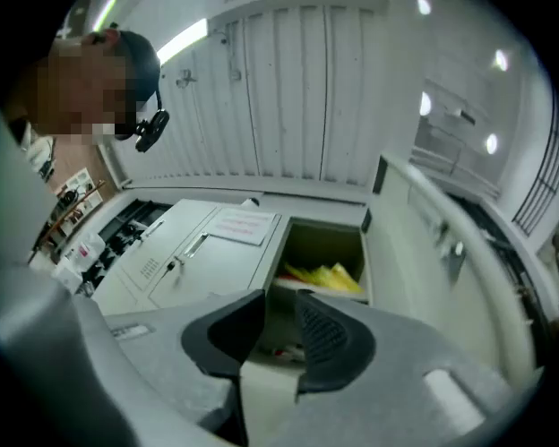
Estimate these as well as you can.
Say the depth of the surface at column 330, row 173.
roughly 1.36 m

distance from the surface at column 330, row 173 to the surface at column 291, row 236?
roughly 1.16 m

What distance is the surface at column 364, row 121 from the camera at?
roughly 0.91 m

